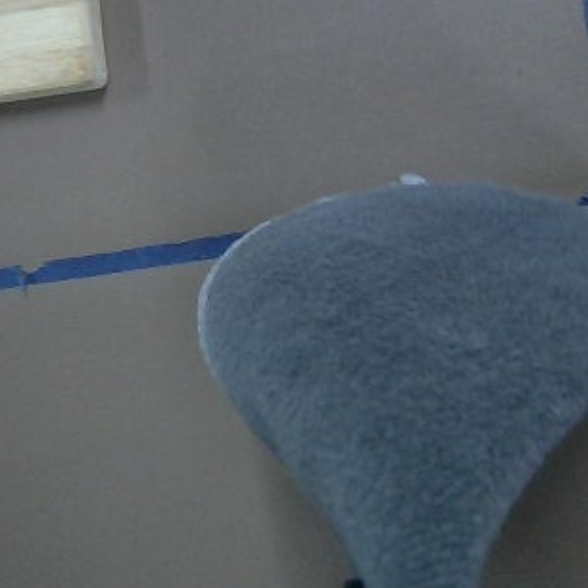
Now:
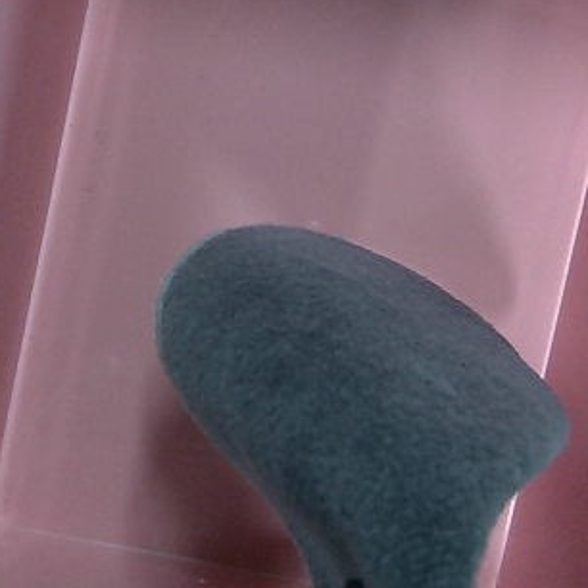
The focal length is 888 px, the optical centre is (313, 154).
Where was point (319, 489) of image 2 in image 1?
moved
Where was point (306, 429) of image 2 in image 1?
moved
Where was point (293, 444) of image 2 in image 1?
moved
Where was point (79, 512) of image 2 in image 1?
out of view
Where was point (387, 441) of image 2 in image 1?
moved
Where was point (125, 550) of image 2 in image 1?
out of view
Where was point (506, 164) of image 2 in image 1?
out of view
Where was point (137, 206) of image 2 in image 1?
out of view
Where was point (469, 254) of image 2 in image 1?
out of view
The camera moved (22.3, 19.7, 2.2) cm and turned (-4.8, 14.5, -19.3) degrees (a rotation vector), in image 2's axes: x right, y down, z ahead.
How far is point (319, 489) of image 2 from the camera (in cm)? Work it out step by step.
In image 1: it moved, so can't triangulate
Depth by eye ≈ 20.1 cm
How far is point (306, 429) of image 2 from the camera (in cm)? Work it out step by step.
In image 1: it moved, so can't triangulate
Depth by eye ≈ 21.5 cm
